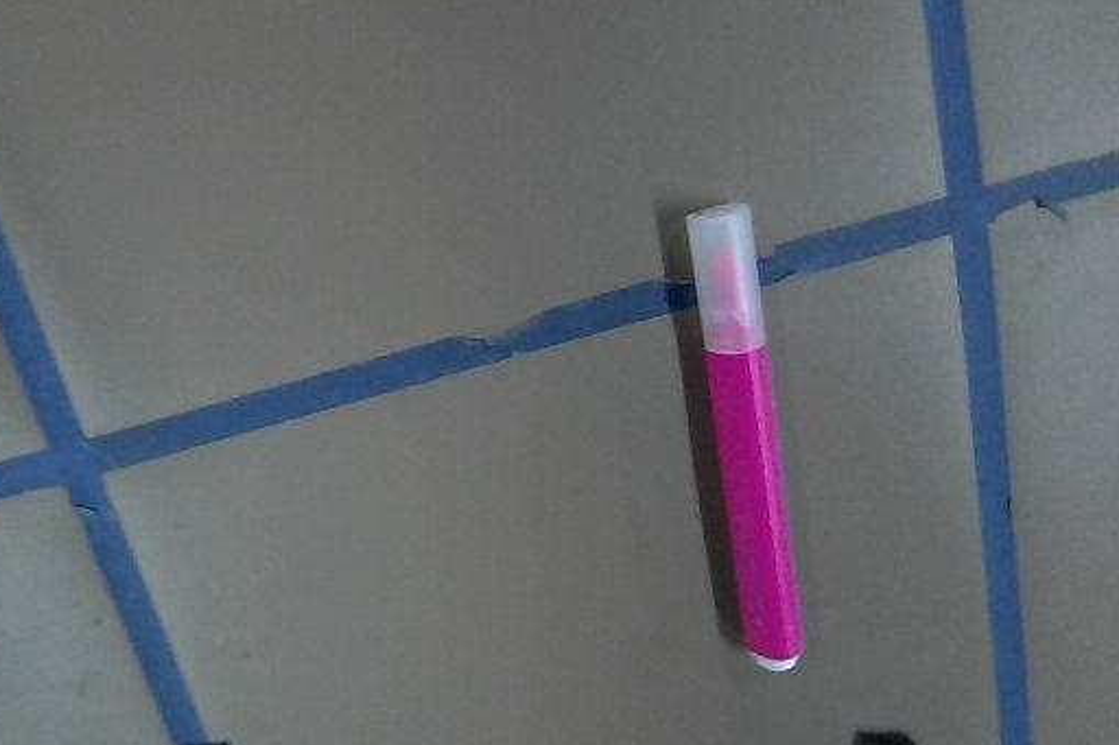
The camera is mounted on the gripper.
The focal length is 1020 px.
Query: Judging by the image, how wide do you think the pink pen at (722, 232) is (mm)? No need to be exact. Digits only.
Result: 15
